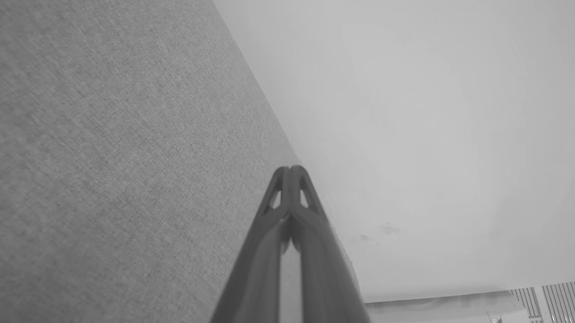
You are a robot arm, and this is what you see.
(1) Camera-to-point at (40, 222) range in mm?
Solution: 122mm
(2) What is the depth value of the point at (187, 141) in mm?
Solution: 214mm
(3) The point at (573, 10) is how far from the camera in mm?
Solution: 442mm
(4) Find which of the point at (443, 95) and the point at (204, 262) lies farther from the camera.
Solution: The point at (443, 95)
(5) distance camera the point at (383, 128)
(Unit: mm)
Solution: 655mm
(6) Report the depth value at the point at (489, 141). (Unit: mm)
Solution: 638mm
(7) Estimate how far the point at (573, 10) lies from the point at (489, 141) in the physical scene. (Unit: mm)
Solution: 318mm
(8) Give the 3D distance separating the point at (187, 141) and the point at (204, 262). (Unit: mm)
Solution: 96mm
